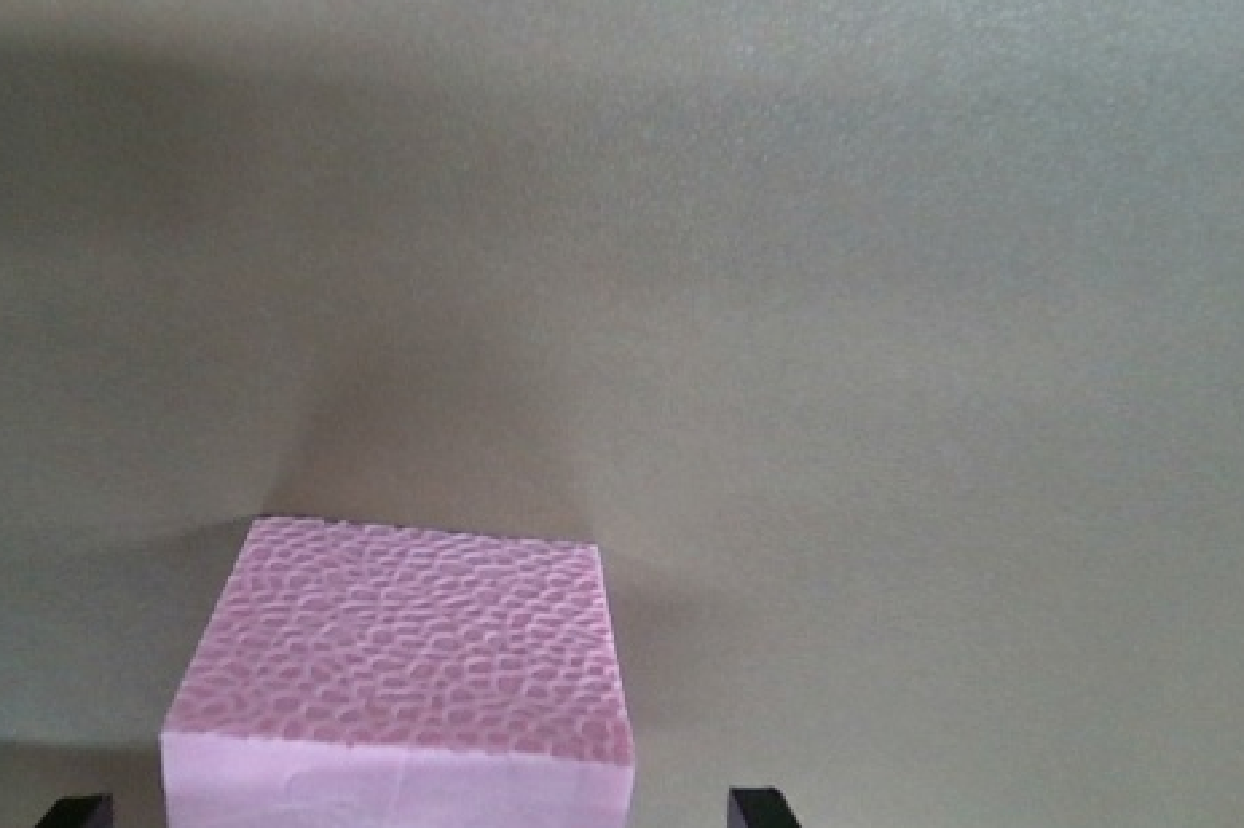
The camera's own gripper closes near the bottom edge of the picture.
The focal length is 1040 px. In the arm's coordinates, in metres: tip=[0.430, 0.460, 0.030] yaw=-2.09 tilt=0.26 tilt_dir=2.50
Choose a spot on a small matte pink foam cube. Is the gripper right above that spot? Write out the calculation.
Small matte pink foam cube: pixel (400, 815)
Spot straight below the gripper: (423, 810)
Error right in the picture: about 0.000 m
Error up in the picture: about 0.023 m
Picture right, in the arm's axes = (cos(yaw), sin(yaw)) = (cos(-2.09), sin(-2.09)) = (-0.496, -0.868)
Picture up, in the arm's axes = (-sin(yaw), cos(yaw)) = (0.868, -0.496)
Move = error right * picture right + error up * picture up = 0.000 * (-0.496, -0.868) + 0.023 * (0.868, -0.496) = (0.020, -0.011) m
New position = tip + move = (0.430, 0.460) + (0.020, -0.011) = (0.450, 0.449) m
Distance to move = sqrt(0.020^2 + (-0.011)^2) = 0.023 m
Lined up (within 0.02 m)? 0.023 >= 0.02, so no
